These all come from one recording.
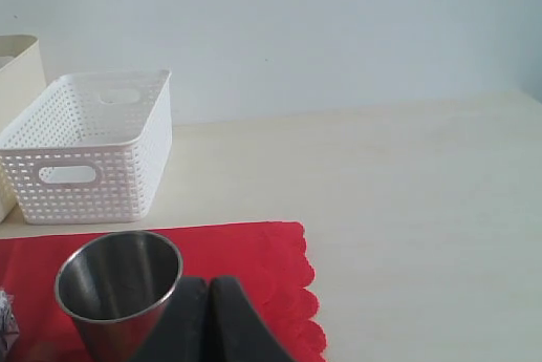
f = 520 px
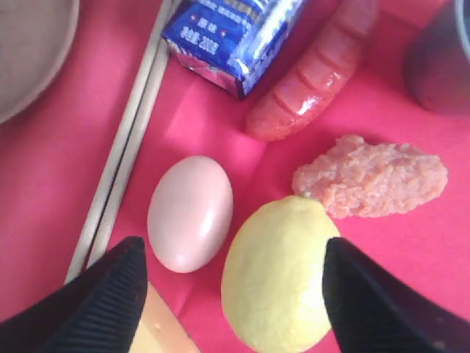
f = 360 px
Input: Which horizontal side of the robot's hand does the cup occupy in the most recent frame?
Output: right
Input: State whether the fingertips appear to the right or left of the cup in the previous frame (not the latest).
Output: right
